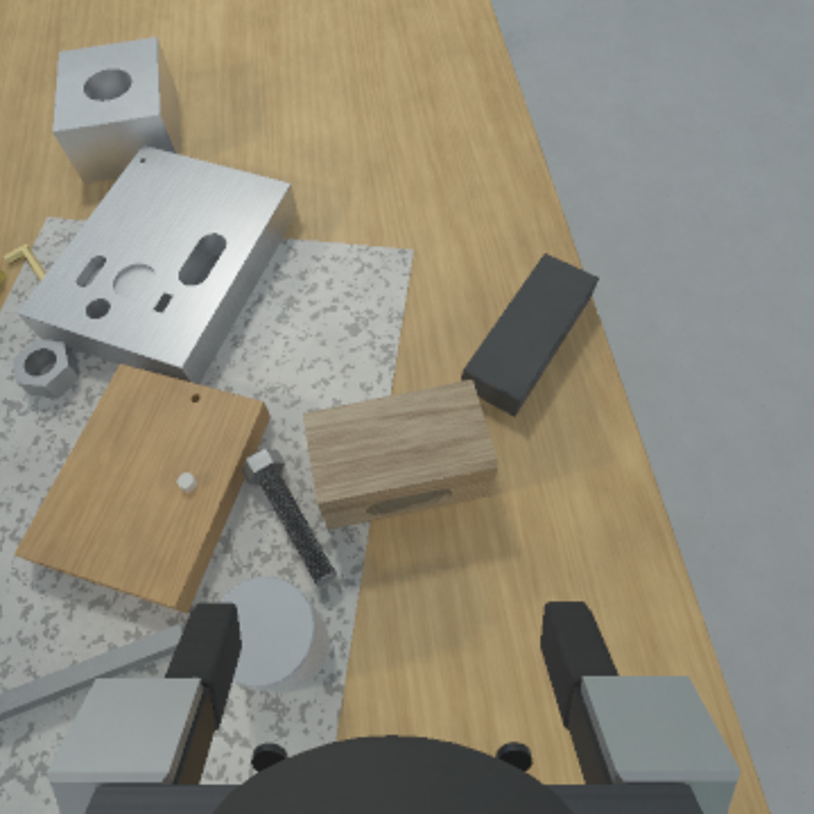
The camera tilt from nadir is 27°.
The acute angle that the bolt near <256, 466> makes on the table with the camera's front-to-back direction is 32°.
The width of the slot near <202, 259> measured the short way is 0.024 m.
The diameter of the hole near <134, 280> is 0.034 m.
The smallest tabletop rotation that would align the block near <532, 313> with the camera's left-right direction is 57°.
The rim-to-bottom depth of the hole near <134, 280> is 0.005 m.
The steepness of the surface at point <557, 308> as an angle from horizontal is 0°.
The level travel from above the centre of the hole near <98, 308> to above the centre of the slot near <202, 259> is 0.086 m.
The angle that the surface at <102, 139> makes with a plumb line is 0°.
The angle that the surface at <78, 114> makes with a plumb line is 90°.
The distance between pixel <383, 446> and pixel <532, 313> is 0.163 m.
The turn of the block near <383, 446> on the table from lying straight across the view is 12°.
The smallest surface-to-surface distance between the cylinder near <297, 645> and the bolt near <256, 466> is 0.010 m.
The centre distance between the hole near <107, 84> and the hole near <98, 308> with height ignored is 0.225 m.
